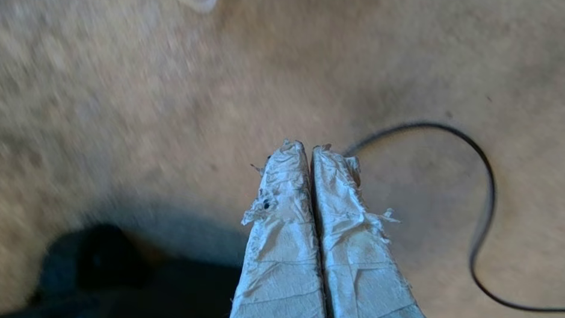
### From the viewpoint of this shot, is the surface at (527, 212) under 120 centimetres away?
Yep.

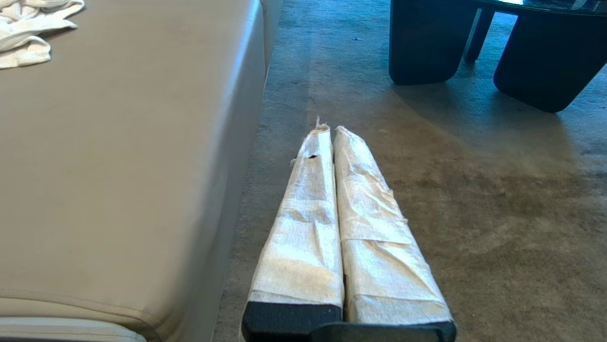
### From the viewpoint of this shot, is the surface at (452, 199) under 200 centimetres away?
Yep.

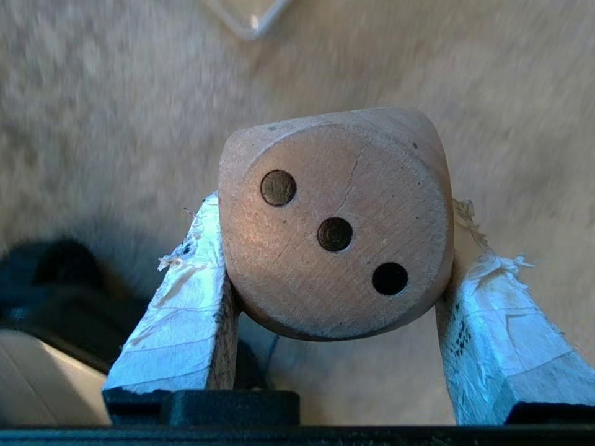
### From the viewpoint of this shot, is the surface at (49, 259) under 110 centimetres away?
Yep.

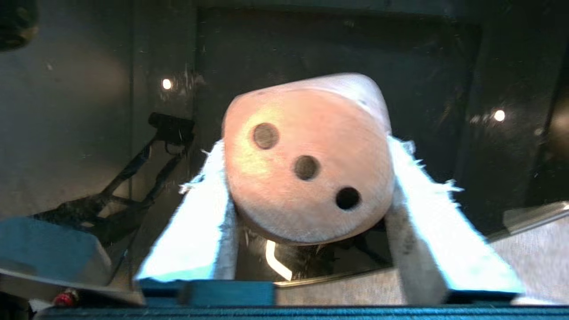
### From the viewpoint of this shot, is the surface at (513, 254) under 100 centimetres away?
Yep.

